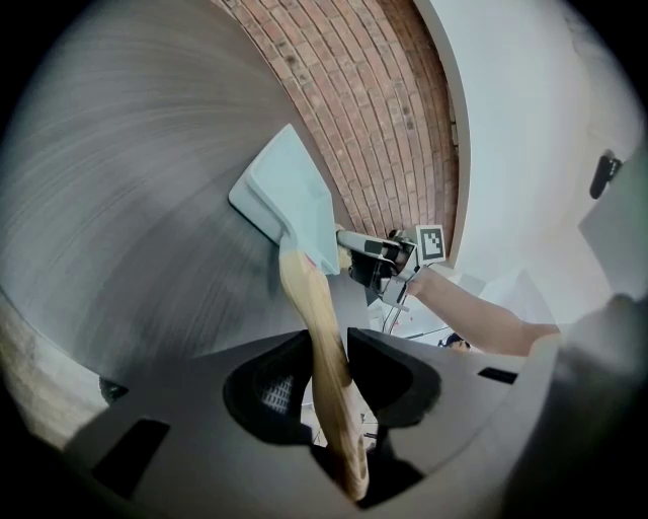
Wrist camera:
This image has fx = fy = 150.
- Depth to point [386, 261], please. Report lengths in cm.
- roughly 24.0 cm
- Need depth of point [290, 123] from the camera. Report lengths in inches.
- roughly 13.2 in
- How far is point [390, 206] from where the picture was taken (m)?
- roughly 0.819 m
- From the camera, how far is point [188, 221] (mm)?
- roughly 75 mm
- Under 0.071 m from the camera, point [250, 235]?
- no
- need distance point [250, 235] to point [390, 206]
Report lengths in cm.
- roughly 86.2 cm
